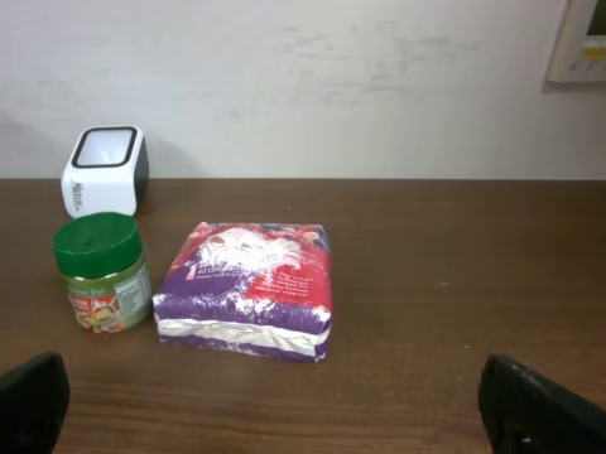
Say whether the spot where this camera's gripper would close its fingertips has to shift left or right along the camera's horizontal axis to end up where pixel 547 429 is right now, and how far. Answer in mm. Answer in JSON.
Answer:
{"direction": "right", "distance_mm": 51}

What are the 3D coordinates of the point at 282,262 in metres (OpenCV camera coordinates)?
(-0.017, 0.028, 0.319)

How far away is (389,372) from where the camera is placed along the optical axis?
312 millimetres

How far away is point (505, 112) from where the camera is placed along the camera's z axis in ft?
1.930

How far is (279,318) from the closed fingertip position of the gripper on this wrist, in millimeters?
201

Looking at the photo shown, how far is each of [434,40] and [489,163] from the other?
7.82 inches

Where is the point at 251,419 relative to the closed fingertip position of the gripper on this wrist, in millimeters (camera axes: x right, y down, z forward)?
(-26, 94, 177)

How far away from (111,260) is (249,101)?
350 millimetres

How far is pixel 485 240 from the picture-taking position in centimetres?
48.2

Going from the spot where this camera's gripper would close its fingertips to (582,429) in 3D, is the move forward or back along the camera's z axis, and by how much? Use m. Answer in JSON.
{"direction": "back", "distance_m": 0.026}

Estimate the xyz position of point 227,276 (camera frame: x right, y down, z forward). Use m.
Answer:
(-0.057, 0.038, 0.305)

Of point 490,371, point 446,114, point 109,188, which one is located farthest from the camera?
point 446,114

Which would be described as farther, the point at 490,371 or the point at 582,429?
the point at 490,371

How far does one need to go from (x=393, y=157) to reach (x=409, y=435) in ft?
1.407

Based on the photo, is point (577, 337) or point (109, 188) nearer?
point (577, 337)

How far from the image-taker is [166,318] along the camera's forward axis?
30.4 cm

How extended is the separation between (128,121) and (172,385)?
431 mm

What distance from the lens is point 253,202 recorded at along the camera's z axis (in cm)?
55.7

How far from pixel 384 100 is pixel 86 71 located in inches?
16.50

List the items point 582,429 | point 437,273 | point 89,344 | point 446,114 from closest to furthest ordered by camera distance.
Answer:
point 582,429 → point 89,344 → point 437,273 → point 446,114

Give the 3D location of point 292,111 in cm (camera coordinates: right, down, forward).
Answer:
(-1.6, -16.4, 58.3)

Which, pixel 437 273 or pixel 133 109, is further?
pixel 133 109

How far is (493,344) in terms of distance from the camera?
339 mm

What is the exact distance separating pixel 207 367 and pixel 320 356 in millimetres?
86

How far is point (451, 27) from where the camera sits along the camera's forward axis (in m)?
0.532

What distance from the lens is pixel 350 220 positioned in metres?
0.518

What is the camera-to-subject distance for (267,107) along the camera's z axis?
579 millimetres
